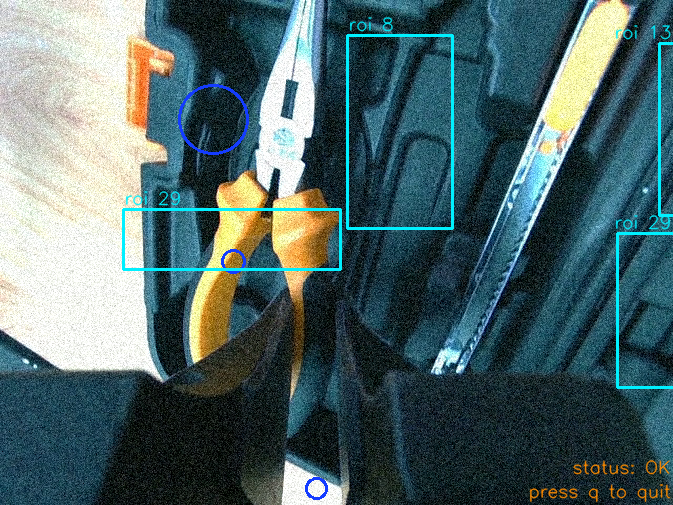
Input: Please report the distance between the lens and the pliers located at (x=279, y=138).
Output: about 12.3 cm
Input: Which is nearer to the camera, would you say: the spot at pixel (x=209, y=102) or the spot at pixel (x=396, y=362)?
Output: the spot at pixel (x=396, y=362)
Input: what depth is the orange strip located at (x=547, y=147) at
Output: about 10.7 cm
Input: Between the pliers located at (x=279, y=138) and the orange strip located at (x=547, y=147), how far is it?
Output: about 7.5 cm
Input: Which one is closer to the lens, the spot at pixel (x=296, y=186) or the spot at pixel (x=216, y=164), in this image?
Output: the spot at pixel (x=296, y=186)
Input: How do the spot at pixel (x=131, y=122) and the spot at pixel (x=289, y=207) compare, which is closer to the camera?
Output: the spot at pixel (x=289, y=207)
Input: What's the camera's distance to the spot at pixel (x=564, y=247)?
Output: about 10.9 cm
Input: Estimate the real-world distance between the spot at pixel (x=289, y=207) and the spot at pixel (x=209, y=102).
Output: about 4.7 cm
